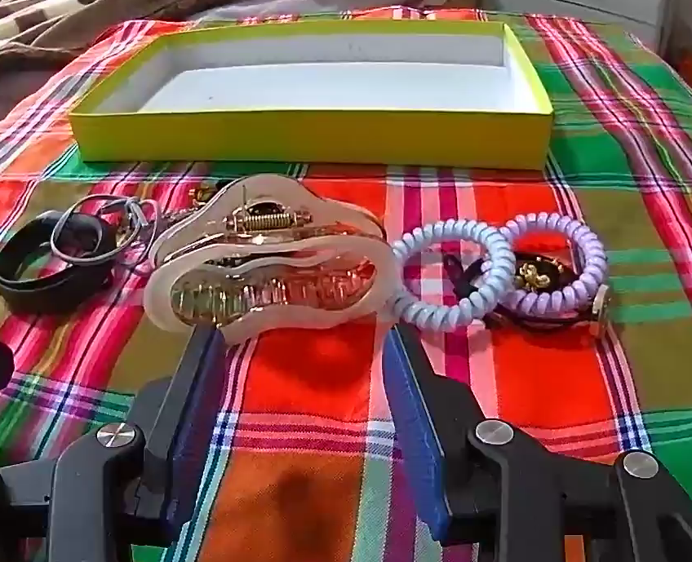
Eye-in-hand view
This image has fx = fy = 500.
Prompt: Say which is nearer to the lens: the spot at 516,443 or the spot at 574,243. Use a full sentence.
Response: Of the spot at 516,443 and the spot at 574,243, the shallower in depth is the spot at 516,443.

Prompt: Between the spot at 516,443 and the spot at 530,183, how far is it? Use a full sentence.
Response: The estimated distance from the spot at 516,443 to the spot at 530,183 is 18.4 cm.

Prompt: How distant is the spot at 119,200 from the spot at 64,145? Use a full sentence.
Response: The distance from the spot at 64,145 to the spot at 119,200 is 11.7 cm.

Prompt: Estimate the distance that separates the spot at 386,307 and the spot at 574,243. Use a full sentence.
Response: The Euclidean distance from the spot at 386,307 to the spot at 574,243 measures 9.0 cm.

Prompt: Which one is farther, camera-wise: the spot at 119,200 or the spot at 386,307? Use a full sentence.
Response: As for the spot at 119,200 and the spot at 386,307, the farther away is the spot at 119,200.

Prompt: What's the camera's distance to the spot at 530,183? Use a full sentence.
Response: The camera sees the spot at 530,183 at a depth of 23.7 cm.

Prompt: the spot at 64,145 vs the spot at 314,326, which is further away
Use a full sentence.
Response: Of the pair the spot at 64,145 and the spot at 314,326, the one farther out is the spot at 64,145.

